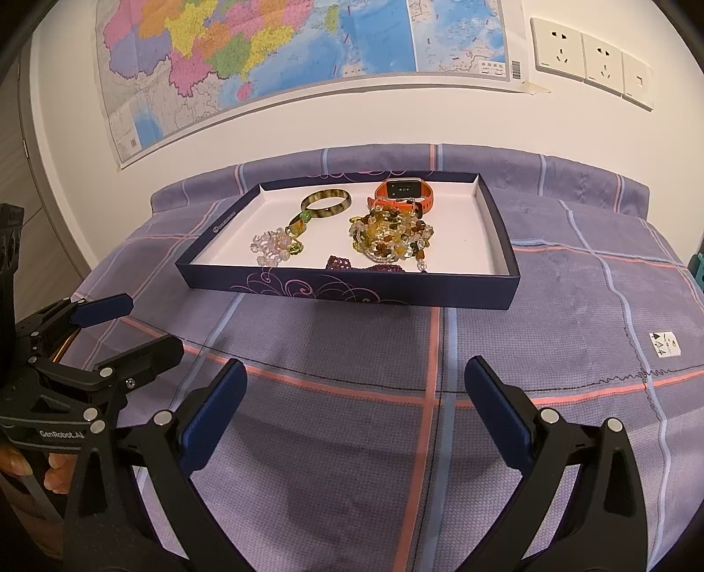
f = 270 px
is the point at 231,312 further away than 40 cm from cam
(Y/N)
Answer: N.
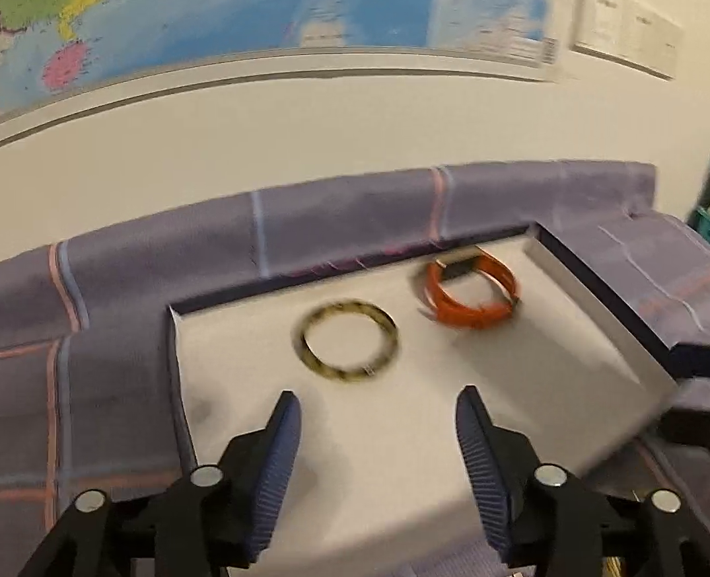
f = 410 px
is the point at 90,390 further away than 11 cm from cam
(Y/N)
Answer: Y.
